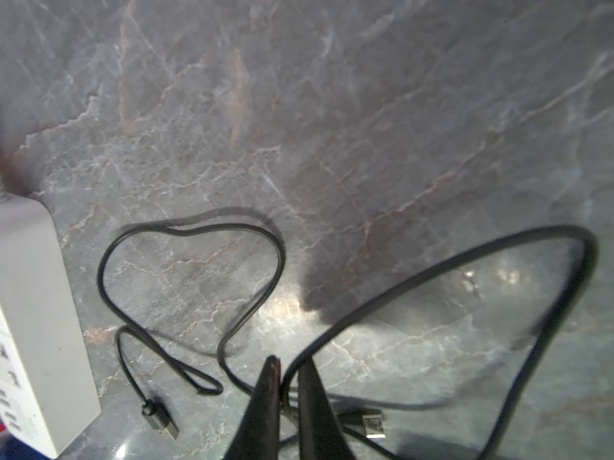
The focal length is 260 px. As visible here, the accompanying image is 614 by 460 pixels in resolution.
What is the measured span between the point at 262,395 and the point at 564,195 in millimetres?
96

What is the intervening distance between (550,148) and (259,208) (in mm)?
85

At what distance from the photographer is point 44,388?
0.472ft

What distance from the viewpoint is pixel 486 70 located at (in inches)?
2.72

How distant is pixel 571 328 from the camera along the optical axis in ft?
0.29

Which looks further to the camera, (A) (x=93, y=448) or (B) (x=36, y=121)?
(A) (x=93, y=448)

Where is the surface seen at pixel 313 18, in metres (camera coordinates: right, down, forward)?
(0.001, -0.056, 0.073)

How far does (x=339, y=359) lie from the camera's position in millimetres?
114

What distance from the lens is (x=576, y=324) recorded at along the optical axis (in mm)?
86

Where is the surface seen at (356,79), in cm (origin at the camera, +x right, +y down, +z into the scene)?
(1.4, -4.0, 7.6)

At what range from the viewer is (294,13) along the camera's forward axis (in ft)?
0.24

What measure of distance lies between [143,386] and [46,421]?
2.23 inches

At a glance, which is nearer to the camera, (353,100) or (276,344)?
(353,100)

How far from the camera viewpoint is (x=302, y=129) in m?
0.08

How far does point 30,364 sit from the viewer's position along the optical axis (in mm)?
134

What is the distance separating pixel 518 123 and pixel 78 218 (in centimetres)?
17.9
